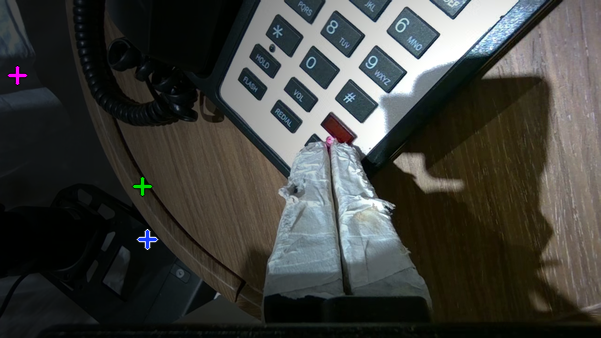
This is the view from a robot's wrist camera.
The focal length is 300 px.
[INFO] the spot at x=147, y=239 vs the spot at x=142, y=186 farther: the spot at x=147, y=239
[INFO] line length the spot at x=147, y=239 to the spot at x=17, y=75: 25.6cm
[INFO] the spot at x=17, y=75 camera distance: 36.2cm
